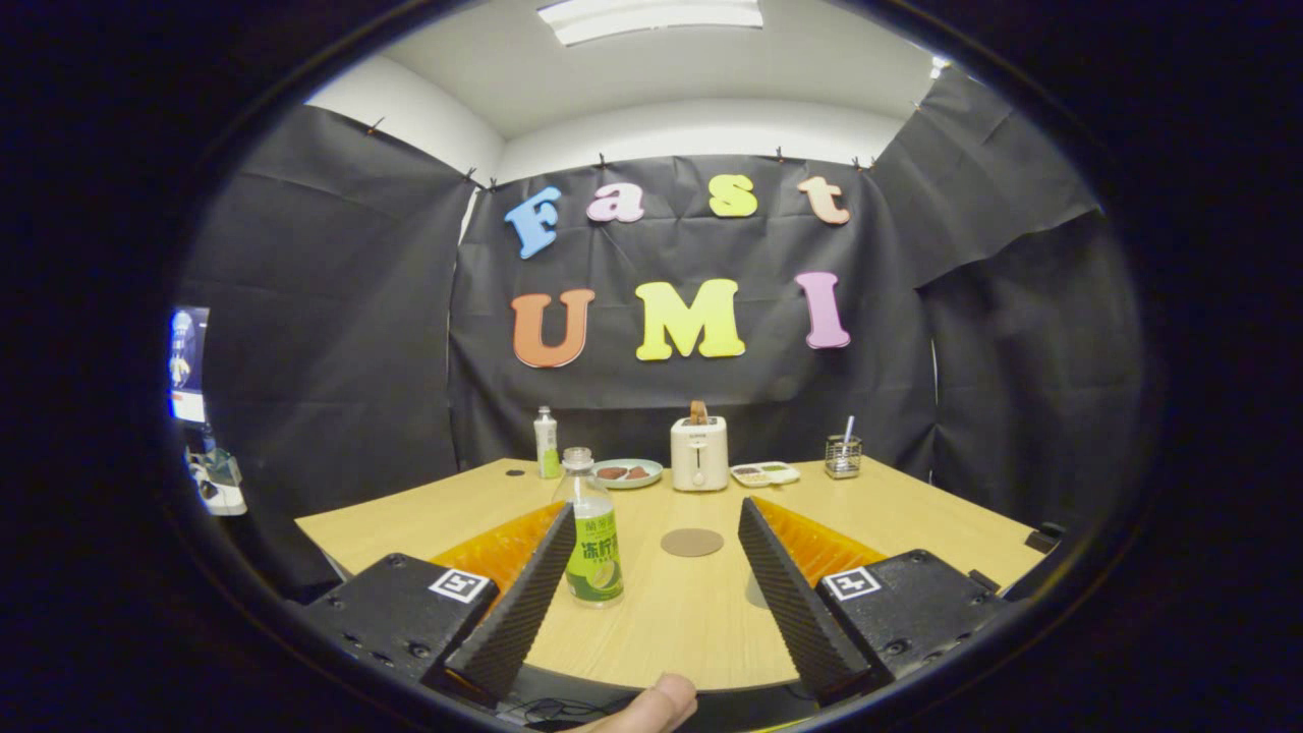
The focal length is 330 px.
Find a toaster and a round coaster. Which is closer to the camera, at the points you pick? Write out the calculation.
Toaster: pixel (699, 454), depth ≈ 69.0 cm
Round coaster: pixel (692, 542), depth ≈ 44.1 cm
Comparison: 44.1 < 69.0
Closer: round coaster
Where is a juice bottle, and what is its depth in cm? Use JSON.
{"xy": [593, 536], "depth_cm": 26.4}
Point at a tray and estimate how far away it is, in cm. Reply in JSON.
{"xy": [766, 473], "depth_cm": 74.4}
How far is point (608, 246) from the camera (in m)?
1.12
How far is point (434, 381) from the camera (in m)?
1.00
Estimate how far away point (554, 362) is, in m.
1.08
